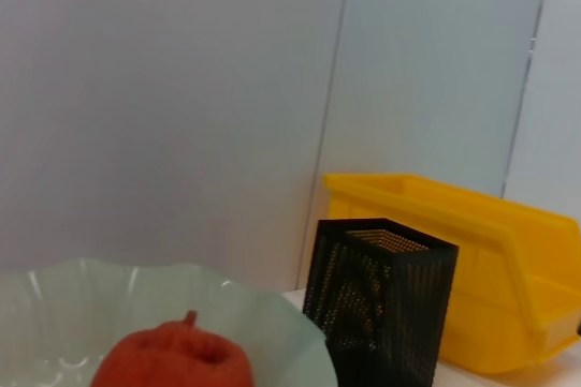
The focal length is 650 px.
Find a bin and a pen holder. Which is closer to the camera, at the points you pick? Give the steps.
Bin: pixel (473, 264), depth ≈ 49.8 cm
Pen holder: pixel (376, 323), depth ≈ 40.8 cm
Compare the depths: 40.8 < 49.8
Closer to the camera: pen holder
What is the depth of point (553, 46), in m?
0.881
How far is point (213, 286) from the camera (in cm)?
45.1
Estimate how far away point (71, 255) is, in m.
0.444
